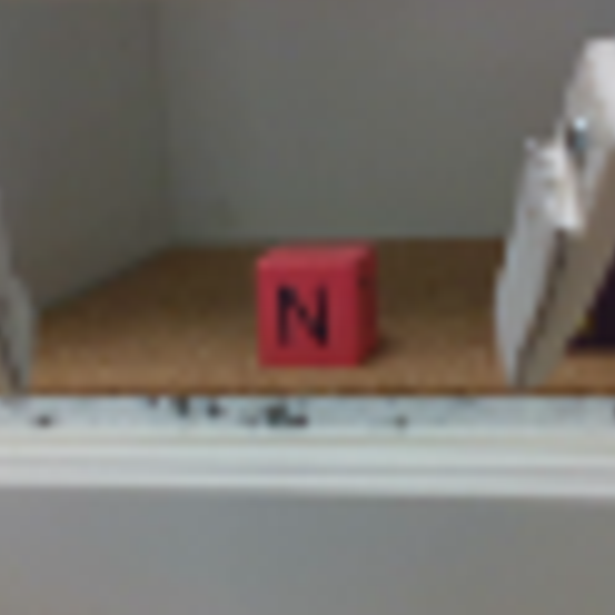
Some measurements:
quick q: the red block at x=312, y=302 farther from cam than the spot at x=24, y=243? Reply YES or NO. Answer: NO
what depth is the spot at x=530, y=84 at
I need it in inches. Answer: 22.9 in
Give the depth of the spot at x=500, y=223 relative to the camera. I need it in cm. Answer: 59.8 cm
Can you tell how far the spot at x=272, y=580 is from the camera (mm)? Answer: 287 mm
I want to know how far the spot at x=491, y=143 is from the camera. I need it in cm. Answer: 59.1 cm
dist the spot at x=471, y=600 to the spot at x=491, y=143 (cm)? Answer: 36.2 cm
